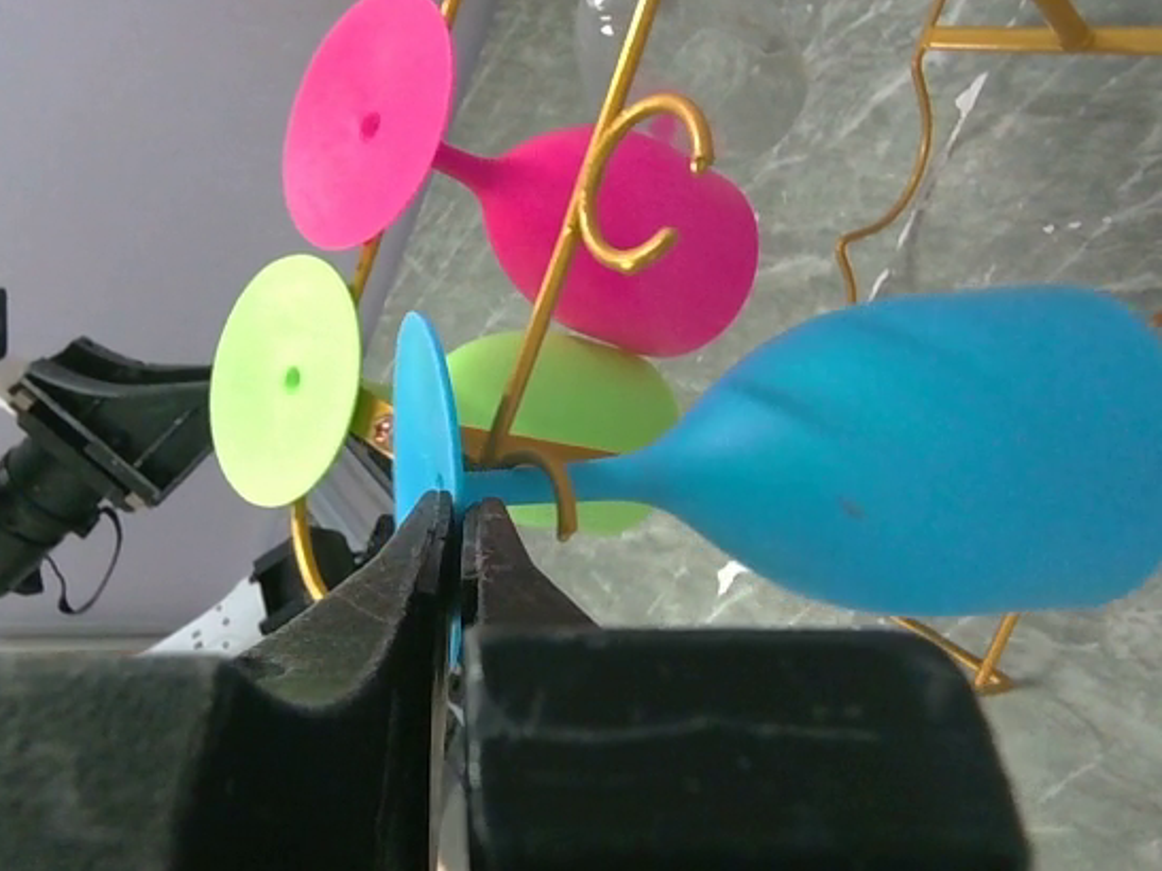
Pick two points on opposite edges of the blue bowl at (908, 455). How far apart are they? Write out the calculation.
Actual size ≈ 7.3 cm
Edges: (859, 307), (877, 613)
Apparent size = √((877 - 859)² + (613 - 307)²) = 307 px
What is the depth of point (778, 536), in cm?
18.2
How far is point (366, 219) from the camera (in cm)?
22.9
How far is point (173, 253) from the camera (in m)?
0.785
